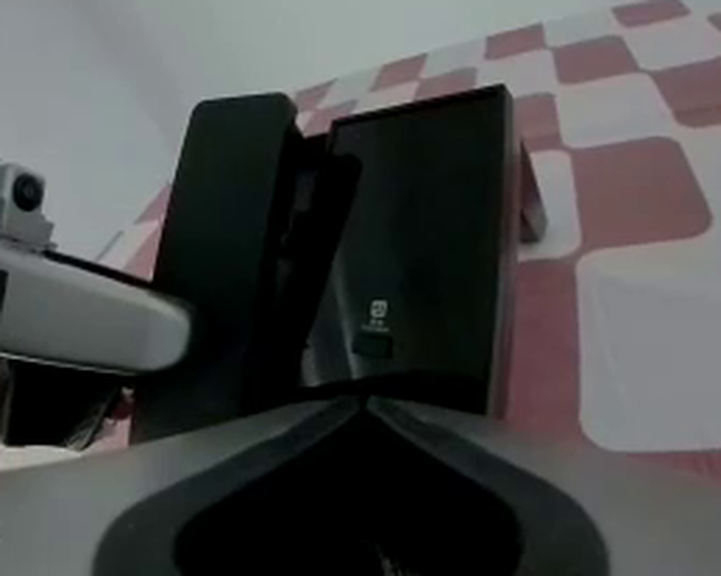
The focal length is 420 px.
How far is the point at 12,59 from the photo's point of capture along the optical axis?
0.922 metres

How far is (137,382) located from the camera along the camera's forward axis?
0.136 metres

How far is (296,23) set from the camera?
3.176 feet

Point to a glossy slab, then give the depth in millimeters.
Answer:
(421, 224), 121 millimeters

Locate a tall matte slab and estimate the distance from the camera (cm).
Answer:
[243,243], 13.5 cm

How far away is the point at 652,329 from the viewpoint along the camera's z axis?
151 millimetres

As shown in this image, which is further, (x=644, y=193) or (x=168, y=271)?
(x=644, y=193)

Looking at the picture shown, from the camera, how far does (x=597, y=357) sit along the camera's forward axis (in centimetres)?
15.7

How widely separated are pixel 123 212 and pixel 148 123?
0.347 m

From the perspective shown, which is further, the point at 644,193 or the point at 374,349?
the point at 644,193

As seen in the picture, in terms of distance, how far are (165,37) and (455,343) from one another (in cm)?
141.4

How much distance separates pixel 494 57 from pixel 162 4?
3.776ft

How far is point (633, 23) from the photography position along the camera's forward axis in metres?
0.297

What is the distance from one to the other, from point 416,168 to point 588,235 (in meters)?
0.116

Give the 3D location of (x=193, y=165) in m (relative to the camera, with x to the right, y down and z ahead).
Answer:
(-0.064, -0.044, 0.148)

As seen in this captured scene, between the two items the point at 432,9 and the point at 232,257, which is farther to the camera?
the point at 432,9

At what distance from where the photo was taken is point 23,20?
925 millimetres

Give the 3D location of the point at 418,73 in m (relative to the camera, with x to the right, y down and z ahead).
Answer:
(0.065, -0.232, 0.415)

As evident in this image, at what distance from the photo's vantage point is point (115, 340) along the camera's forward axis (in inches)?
4.58
